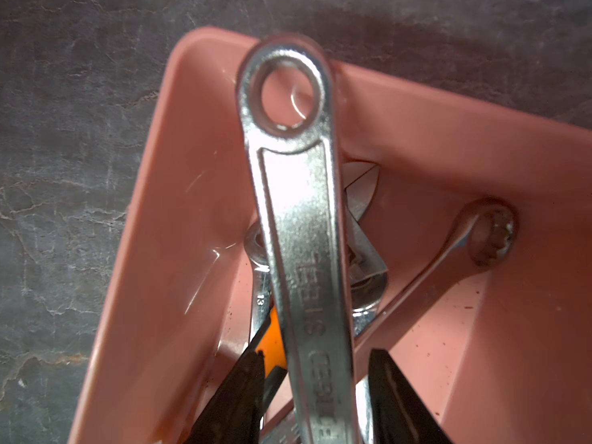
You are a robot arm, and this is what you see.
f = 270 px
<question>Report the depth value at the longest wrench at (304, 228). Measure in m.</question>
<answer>0.080 meters</answer>
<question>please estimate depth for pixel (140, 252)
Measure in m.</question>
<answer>0.094 meters</answer>
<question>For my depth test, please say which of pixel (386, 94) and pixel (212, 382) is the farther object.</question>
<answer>pixel (212, 382)</answer>
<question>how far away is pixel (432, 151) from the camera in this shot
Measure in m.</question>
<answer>0.104 meters</answer>
